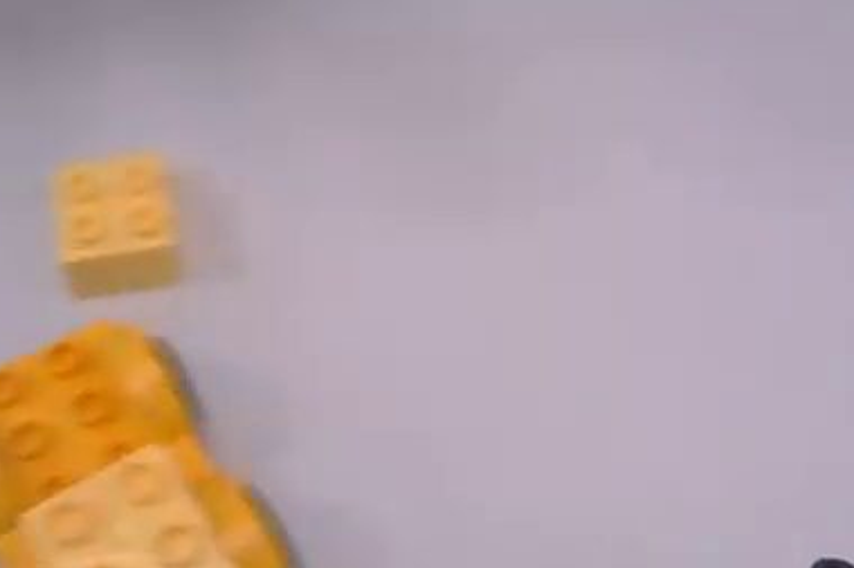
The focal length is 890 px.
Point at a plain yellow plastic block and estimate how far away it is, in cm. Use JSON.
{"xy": [117, 239], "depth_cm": 24.8}
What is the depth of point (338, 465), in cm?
23.6
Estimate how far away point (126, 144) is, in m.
0.295
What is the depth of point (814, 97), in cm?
33.5
